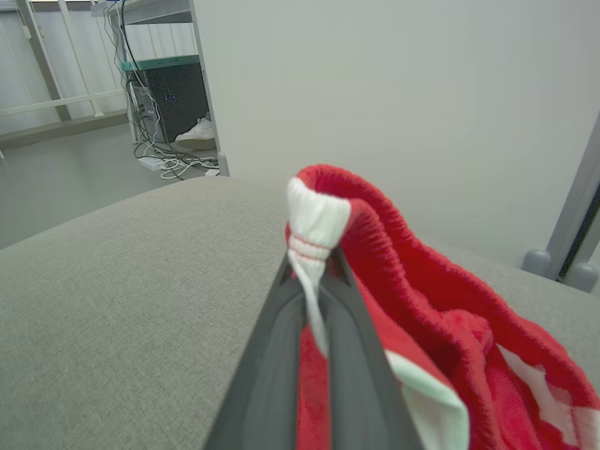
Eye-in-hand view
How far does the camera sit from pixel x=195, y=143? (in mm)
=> 1765 mm
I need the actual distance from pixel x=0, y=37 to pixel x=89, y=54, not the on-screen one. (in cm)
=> 52 cm
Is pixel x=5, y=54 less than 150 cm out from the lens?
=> no
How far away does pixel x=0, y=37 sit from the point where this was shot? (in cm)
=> 203 cm
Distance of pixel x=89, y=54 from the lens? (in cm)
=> 237 cm
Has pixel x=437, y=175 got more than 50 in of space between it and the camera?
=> no
